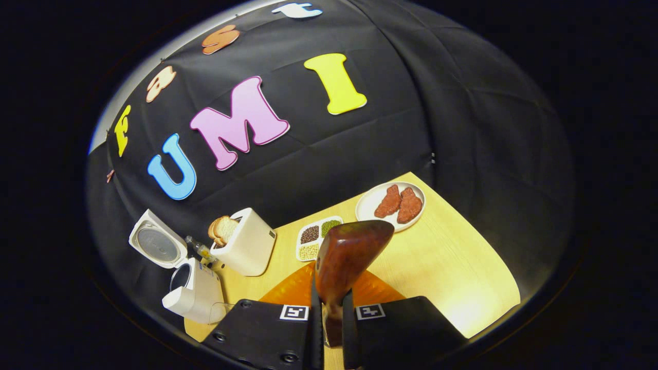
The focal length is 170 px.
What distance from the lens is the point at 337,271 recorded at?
0.230ft

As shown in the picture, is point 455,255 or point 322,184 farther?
point 322,184

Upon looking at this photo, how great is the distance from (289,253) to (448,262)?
43.7 cm

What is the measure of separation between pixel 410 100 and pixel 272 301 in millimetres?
817

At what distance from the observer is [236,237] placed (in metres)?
0.393

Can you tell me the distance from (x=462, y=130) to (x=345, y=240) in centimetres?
72.7

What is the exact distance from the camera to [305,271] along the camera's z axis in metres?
0.117

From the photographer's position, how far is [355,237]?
0.066 meters

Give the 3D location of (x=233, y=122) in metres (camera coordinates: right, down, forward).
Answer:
(-0.368, -0.285, 0.497)

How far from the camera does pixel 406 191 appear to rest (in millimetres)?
441

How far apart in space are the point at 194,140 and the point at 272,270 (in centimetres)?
65.1

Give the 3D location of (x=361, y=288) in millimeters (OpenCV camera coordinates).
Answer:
(20, 75, 90)

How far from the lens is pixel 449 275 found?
0.207m

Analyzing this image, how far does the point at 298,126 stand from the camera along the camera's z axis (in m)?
0.559

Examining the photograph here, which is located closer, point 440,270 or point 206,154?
point 440,270

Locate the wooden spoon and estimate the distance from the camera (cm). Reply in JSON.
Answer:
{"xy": [349, 252], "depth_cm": 6.5}

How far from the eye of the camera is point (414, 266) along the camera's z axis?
0.881 feet

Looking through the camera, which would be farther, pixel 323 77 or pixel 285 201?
pixel 285 201
